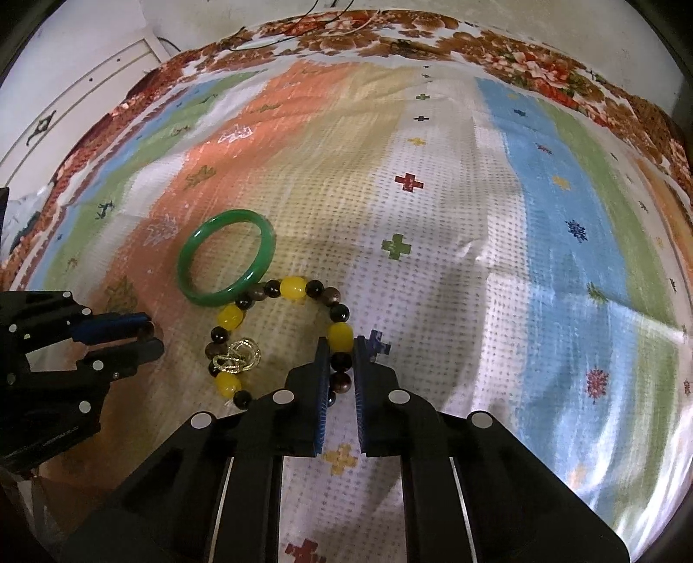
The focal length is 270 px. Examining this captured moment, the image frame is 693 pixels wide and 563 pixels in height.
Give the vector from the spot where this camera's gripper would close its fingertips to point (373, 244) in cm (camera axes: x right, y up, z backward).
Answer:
(1.5, 5.9, -2.3)

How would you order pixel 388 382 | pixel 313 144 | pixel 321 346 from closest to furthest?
pixel 388 382 < pixel 321 346 < pixel 313 144

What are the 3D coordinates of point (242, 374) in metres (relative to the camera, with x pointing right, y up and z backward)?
(-0.053, -0.047, -0.125)

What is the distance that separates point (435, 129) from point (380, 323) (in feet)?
0.644

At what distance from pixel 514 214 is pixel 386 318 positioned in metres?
0.117

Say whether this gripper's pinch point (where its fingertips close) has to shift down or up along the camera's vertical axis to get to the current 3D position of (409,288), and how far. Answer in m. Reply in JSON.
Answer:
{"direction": "up", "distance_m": 0.034}

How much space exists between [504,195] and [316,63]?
418 millimetres

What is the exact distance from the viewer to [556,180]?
0.174 m

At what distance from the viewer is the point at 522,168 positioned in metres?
0.179

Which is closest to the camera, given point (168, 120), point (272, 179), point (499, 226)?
point (499, 226)

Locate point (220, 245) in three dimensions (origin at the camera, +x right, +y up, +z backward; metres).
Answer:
(-0.086, 0.026, -0.168)

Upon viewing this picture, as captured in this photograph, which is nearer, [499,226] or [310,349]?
[310,349]

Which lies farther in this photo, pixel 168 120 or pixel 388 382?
pixel 168 120

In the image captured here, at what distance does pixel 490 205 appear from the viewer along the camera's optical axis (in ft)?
0.517

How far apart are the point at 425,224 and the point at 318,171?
93 mm

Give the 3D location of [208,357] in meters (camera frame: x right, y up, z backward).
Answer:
(-0.075, -0.041, -0.129)

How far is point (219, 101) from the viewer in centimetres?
31.0

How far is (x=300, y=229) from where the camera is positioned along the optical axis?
16.3 cm

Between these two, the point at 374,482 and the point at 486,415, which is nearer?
the point at 486,415

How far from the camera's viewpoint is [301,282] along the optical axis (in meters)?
0.142

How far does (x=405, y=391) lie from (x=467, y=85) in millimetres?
418

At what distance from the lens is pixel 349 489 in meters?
0.094

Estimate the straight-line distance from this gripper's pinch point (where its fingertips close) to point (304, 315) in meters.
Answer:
0.031

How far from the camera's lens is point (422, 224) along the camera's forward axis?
0.155 meters

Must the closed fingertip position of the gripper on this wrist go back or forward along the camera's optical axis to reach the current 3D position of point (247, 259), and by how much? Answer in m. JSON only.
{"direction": "forward", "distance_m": 0.030}

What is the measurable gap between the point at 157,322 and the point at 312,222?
0.124 meters

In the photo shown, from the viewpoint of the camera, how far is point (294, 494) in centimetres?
9.3
